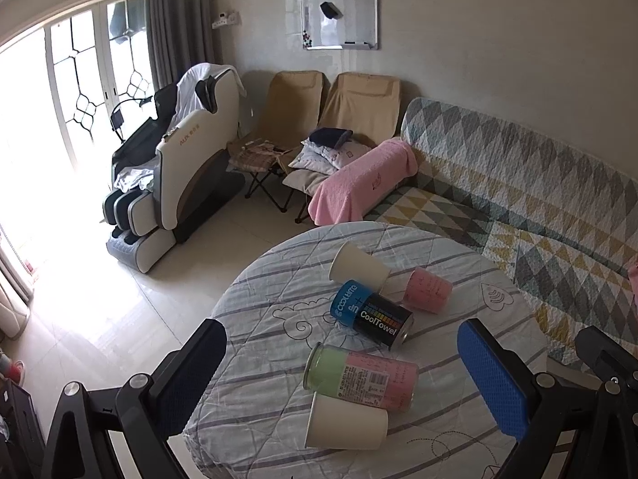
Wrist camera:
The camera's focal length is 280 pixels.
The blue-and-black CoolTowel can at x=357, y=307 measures 0.06 meters across.
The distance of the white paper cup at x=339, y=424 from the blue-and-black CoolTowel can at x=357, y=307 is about 0.17 meters.
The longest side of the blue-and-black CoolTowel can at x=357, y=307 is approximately 0.12 meters.
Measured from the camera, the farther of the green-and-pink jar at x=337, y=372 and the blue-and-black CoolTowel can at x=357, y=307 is the blue-and-black CoolTowel can.
